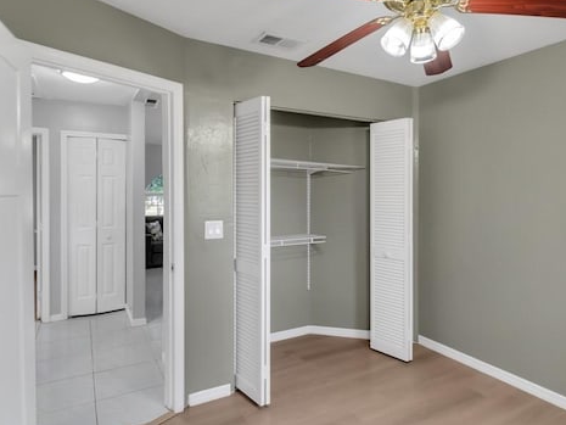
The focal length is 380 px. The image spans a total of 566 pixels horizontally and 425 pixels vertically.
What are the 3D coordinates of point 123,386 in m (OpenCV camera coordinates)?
(-1.20, 1.31, 2.99)

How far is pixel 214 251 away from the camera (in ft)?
9.11

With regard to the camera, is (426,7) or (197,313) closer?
(426,7)

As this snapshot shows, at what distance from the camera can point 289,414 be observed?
255cm

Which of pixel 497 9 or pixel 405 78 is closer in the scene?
pixel 497 9

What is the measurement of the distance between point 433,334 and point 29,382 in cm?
312

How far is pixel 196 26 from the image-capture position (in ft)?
8.04

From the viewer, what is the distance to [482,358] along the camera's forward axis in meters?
3.09

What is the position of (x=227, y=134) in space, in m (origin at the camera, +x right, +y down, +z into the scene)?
(-0.40, -0.56, 2.80)

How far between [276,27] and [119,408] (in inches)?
108

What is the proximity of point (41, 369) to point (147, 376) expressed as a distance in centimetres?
90

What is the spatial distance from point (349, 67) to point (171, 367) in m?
2.67

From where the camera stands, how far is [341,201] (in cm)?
394

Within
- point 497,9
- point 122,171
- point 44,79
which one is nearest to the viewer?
point 497,9

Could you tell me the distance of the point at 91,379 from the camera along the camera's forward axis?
3.12 m

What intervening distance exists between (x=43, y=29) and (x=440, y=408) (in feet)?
10.5

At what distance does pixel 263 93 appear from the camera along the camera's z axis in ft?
9.57

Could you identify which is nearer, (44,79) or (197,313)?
(197,313)

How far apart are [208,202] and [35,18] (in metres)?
1.37

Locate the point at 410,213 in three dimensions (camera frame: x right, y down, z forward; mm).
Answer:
(1114, 10, 3260)

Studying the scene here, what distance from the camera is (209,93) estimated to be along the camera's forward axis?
2.72 metres

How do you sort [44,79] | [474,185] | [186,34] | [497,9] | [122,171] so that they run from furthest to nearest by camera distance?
[122,171]
[44,79]
[474,185]
[186,34]
[497,9]

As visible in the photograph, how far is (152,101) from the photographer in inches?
170
